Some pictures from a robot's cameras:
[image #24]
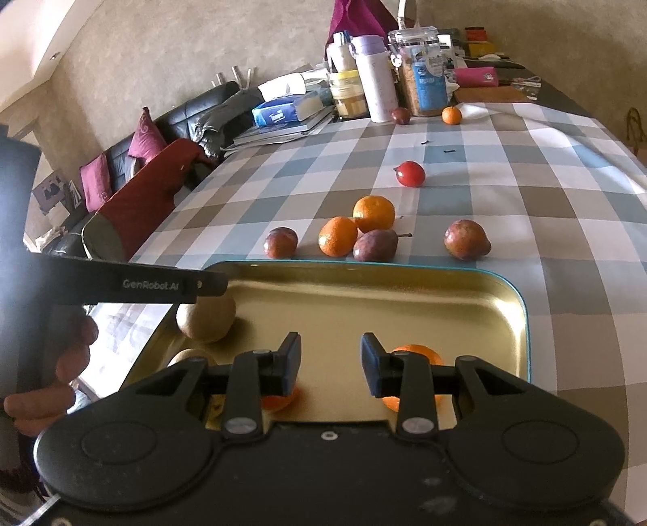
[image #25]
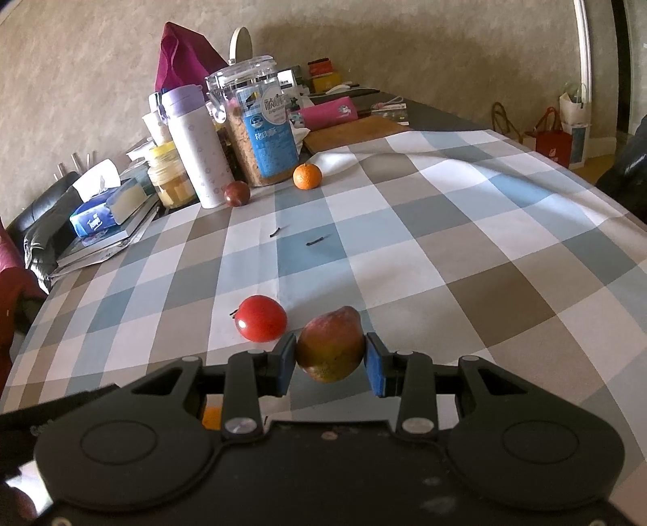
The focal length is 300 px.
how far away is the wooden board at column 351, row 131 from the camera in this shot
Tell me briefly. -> It's roughly 0.516 metres from the lens.
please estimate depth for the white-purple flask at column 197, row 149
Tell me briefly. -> That's 0.378 metres.
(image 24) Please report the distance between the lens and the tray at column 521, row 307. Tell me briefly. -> About 0.171 metres from the camera.
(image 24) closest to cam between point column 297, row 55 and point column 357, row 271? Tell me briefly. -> Going with point column 357, row 271.
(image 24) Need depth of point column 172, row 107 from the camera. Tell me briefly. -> I'd estimate 1.987 metres.
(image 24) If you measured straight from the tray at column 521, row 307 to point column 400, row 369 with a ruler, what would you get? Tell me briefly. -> About 0.130 metres.
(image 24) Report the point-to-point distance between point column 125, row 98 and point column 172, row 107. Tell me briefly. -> Looks like 0.639 metres.
